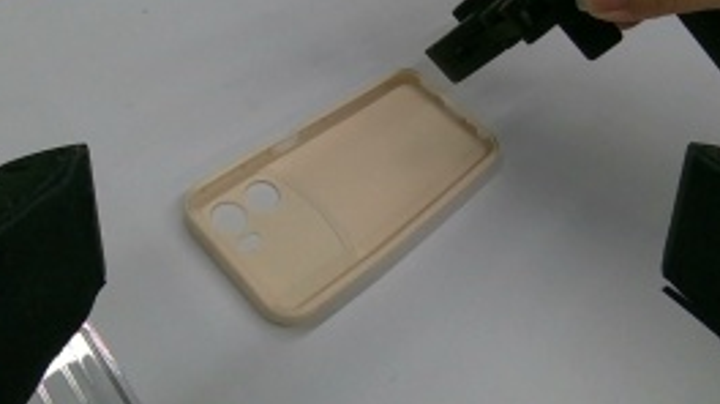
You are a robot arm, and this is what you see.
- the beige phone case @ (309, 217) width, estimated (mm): 85
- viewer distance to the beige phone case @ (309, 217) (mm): 292
